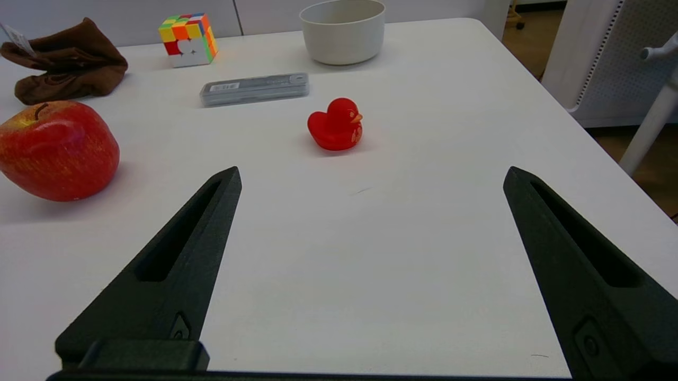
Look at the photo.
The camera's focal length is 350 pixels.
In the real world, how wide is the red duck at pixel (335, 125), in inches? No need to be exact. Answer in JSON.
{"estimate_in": 2}
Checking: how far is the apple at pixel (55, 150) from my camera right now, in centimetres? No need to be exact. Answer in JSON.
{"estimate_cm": 25}
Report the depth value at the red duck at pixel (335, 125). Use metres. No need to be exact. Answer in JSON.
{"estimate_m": 0.30}
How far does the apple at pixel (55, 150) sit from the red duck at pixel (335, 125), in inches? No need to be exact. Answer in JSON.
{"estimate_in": 8}
